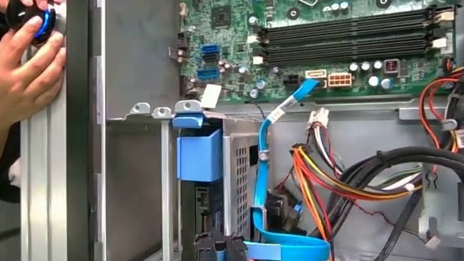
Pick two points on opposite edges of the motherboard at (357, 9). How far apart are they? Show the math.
Real span ~ 24.3 cm
Edge pixels: (180, 9), (454, 9)
Span in the image = 454 - 180 = 274 px
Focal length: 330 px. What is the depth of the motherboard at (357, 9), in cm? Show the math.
Depth = focal length * real span / span in the image = 330 * 24.3 / 274 = 29.3 cm
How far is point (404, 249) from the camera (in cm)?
28.6
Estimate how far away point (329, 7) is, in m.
0.302
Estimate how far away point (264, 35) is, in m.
0.315
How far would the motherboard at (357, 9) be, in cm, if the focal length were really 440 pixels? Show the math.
Depth = focal length * real span / span in the image = 440 * 24.3 / 274 = 39.0 cm
